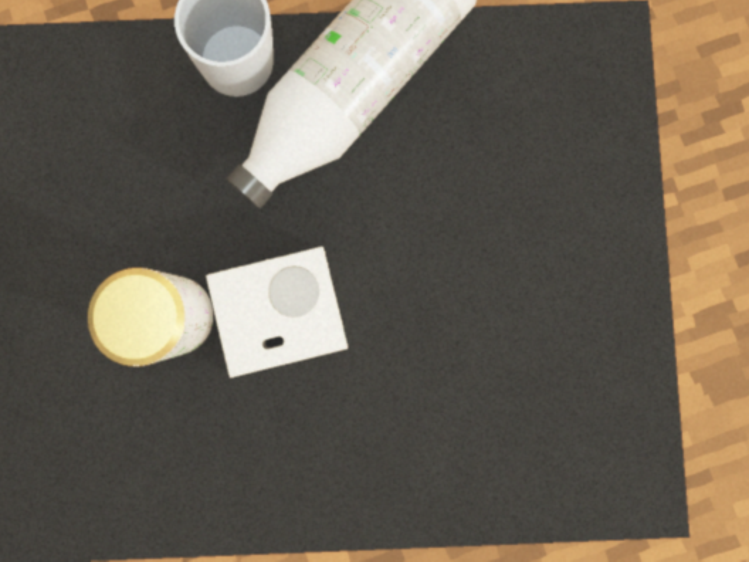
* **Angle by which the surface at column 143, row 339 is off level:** 0°
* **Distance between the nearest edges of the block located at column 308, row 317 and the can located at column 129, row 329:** 0.4 cm
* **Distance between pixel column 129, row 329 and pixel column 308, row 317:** 13.8 cm
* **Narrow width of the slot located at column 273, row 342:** 0.7 cm
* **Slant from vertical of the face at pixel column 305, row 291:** 90°
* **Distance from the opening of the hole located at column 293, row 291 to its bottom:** 2.3 cm
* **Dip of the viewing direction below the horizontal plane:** 86°
